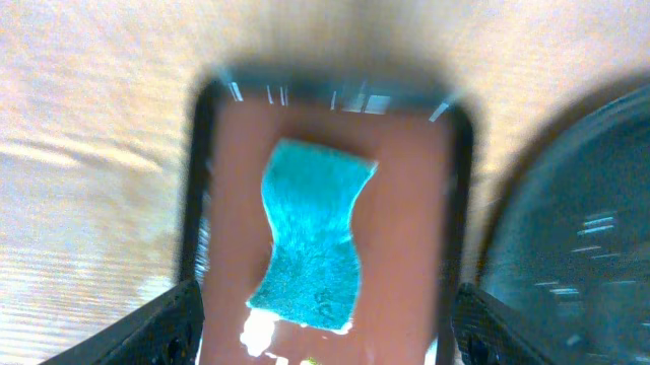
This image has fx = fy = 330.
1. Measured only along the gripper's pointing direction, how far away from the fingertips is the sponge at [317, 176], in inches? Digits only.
5.2
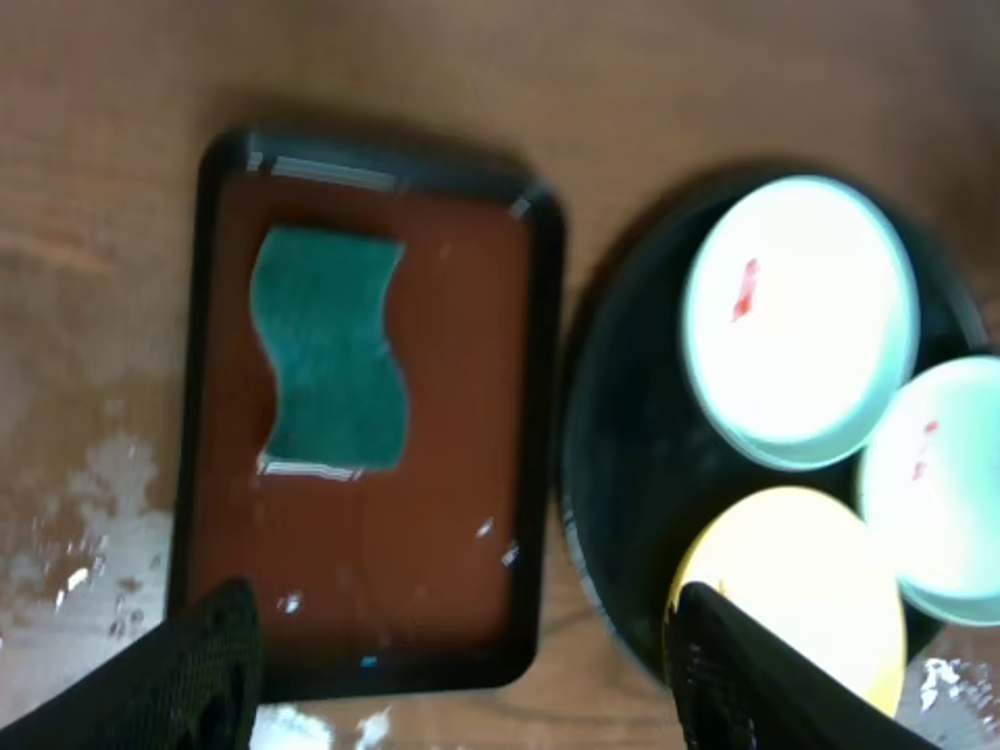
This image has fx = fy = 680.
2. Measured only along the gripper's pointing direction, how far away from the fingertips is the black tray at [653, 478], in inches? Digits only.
11.2
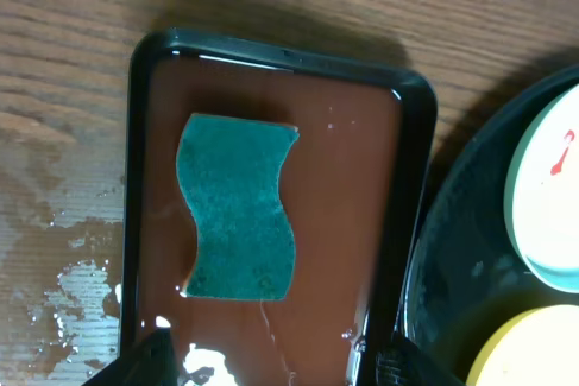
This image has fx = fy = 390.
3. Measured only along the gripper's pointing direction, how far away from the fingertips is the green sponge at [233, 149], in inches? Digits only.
6.2
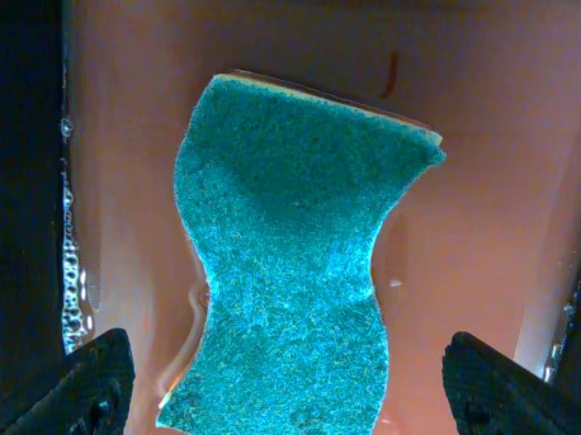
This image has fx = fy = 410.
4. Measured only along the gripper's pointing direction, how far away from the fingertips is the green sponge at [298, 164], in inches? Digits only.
1.5
